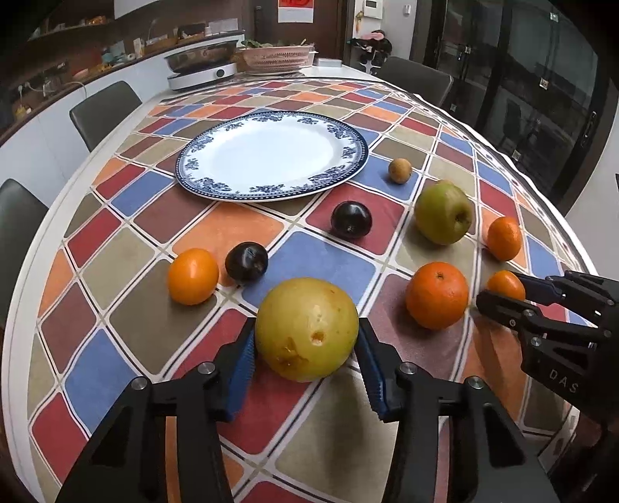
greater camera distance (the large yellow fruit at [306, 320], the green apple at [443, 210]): the green apple
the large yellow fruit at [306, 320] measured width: 1.7 inches
